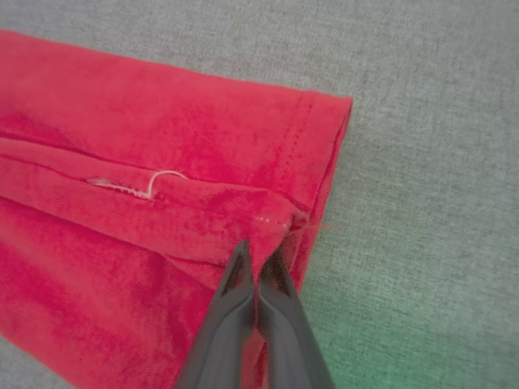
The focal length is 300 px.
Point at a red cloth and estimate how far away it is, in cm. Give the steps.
Location: (4, 115)
Edges: (42, 361), (103, 53)
Apparent size = √((103 - 42)² + (361 - 53)²) = 314 px
True size ≈ 12.3 cm
Depth = focal length · true size / apparent size = 300 · 12.3 / 314 = 11.8 cm
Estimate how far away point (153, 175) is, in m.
0.11
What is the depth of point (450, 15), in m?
0.14
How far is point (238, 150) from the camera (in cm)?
11.0
